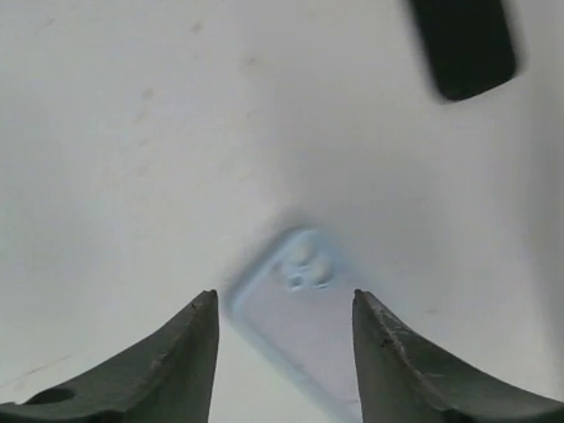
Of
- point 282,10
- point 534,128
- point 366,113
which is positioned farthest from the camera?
point 534,128

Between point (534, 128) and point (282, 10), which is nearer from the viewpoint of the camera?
point (282, 10)

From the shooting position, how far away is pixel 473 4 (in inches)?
13.82

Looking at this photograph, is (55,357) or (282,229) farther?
(282,229)

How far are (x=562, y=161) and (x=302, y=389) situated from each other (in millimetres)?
277

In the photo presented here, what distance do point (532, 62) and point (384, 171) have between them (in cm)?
15.9

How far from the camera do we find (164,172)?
279 mm

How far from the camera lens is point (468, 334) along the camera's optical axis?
0.36 metres

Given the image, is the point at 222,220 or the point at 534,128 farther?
the point at 534,128

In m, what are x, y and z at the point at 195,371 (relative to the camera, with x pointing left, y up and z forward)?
(0.019, -0.036, 0.109)

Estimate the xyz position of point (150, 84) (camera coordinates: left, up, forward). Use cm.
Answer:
(7.2, 6.9, 27.4)

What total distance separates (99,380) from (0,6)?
233 millimetres

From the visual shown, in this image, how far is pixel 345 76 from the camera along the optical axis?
1.052 ft

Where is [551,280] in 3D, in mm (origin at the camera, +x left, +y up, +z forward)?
(-221, -56, 397)

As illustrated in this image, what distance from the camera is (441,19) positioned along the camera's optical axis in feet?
1.12

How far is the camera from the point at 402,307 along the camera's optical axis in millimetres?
340

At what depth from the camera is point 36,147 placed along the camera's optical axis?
0.833 ft

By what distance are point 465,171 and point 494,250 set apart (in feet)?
0.22

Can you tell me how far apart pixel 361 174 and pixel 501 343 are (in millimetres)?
182

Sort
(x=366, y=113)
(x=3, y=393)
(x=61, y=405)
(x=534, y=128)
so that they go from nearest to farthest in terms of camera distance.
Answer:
(x=61, y=405)
(x=3, y=393)
(x=366, y=113)
(x=534, y=128)

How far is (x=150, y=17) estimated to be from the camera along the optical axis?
27.3cm

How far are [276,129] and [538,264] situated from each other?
0.24 m

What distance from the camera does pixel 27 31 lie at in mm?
251
